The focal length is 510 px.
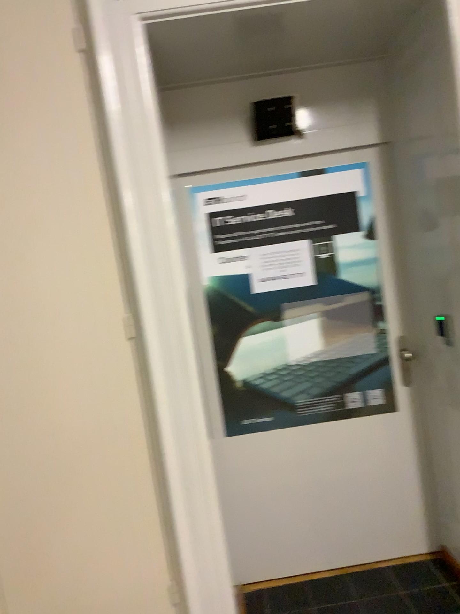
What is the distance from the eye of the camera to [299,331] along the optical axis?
238 centimetres

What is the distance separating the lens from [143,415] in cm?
176

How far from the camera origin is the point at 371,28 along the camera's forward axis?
1.95 meters

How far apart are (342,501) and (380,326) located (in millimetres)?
861

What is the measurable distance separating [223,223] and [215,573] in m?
1.42

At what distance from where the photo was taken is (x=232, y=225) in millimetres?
2342

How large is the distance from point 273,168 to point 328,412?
3.83 feet

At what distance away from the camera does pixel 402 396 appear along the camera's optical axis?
2416mm

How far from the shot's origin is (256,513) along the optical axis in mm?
2434

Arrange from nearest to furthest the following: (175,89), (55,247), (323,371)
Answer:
1. (55,247)
2. (175,89)
3. (323,371)

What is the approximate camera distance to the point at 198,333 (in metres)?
1.72

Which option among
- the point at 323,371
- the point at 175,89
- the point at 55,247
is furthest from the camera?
the point at 323,371

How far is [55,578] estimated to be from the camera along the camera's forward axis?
1.78 m

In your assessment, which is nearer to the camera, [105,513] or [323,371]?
[105,513]

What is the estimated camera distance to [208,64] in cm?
203

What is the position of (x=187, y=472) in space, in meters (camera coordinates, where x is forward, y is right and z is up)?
(1.73, -0.14, -0.59)

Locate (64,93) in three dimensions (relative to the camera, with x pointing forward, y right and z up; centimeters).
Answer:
(167, -54, 68)

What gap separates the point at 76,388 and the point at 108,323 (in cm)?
25

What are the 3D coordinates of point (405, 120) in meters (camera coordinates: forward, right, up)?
(2.26, 0.78, 0.80)

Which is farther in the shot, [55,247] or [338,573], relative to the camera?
[338,573]

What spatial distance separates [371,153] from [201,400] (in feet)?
4.55

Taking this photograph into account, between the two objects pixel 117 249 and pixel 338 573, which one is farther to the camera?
pixel 338 573

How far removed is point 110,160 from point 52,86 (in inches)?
11.8
